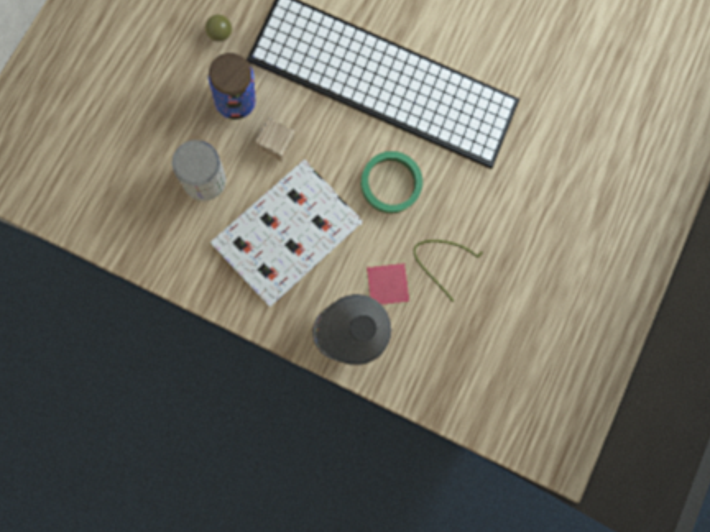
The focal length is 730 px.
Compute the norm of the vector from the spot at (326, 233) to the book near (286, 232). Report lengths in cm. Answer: About 6.1 centimeters, straight-line.
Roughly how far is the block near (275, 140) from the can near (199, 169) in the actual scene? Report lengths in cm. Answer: My estimate is 14.5 centimeters.
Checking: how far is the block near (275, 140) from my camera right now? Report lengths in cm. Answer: That's 110.9 centimeters.
